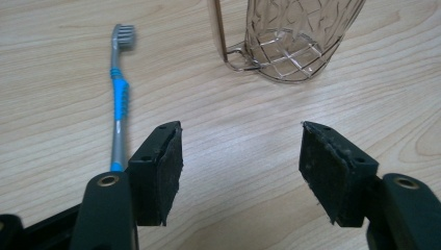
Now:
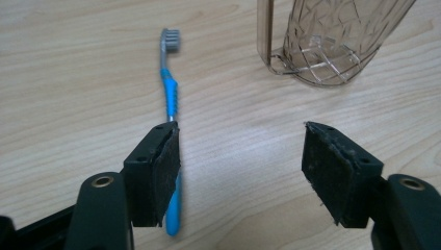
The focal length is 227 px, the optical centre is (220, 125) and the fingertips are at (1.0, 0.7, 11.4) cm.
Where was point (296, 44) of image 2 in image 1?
[255, 38]
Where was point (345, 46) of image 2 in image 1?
[305, 39]
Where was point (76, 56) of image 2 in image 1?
[17, 56]
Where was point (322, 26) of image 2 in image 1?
[279, 18]
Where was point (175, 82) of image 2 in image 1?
[125, 83]
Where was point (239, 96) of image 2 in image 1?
[197, 95]
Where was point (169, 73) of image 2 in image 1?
[120, 73]
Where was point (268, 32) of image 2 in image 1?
[219, 28]
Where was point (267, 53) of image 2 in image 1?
[222, 49]
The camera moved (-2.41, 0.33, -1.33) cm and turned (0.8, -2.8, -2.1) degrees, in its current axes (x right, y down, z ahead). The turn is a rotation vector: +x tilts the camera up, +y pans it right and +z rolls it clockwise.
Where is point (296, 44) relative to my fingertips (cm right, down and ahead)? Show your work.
In image 1: (255, 38)
Lens distortion: small
Corrected for the turn = (255, 38) rotated by (-0.8, 2.8, 2.1) degrees = (269, 42)
Shift in x = 269 - 296 = -27 px
Pixels from centre = 269 - 220 = 49 px
Depth = (focal length · move right - pixels from centre · move ahead) / shift = (227 · (-2.41) - 49 · (-1.33)) / (-27) = (-547.07 - (-65.17)) / (-27) = -481.9 / (-27) = 17.8 cm
Right of the camera = (x - centre x) · depth / focal length = (296 - 220) · 17.8 / 227 = 6.0 cm
Down from the camera = (y - centre y) · depth / focal length = (44 - 125) · 17.8 / 227 = -6.4 cm
From the fingertips = (right, down, depth) - fingertips = (6.0, -6.4, 17.8) - (1.0, 0.7, 11.4) = (5.0, -7.1, 6.4) cm
Between the fingers? no
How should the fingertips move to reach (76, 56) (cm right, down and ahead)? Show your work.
In image 1: (17, 56)
Lens distortion: small
Corrected for the turn = (17, 56) rotated by (-0.8, 2.8, 2.1) degrees = (39, 55)
Shift in x = 39 - 76 = -37 px
Pixels from centre = 39 - 220 = -181 px
Depth = (focal length · move right - pixels from centre · move ahead) / shift = (227 · (-2.41) - (-181) · (-1.33)) / (-37) = (-547.07 - 240.73) / (-37) = -787.8 / (-37) = 21.3 cm
Right of the camera ≈ -13.7 cm
Down from the camera ≈ -6.5 cm
From the fingertips = (right, down, depth) - fingertips = (-13.7, -6.5, 21.3) - (1.0, 0.7, 11.4) = (-14.7, -7.2, 9.9) cm
Between the fingers? no
